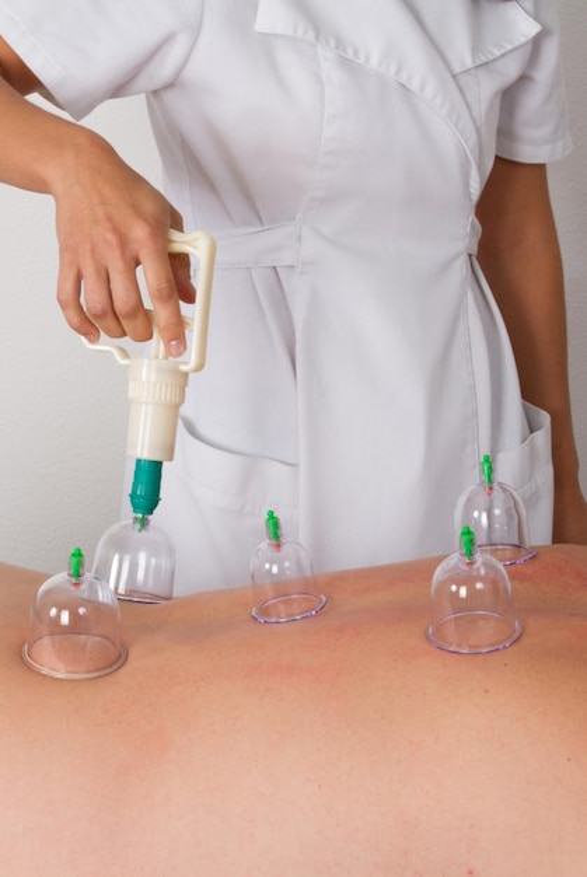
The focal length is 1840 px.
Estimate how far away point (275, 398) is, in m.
1.554
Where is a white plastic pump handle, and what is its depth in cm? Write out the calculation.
Location: (164, 370)
Opposite edges: (139, 457), (203, 233)
Span in the image = √((203 - 139)² + (457 - 233)²) = 233 px
Actual span ≈ 15.5 cm
Depth = focal length · actual span / span in the image = 1840 · 15.5 / 233 = 122.4 cm
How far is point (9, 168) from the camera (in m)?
1.266
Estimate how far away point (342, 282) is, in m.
1.528
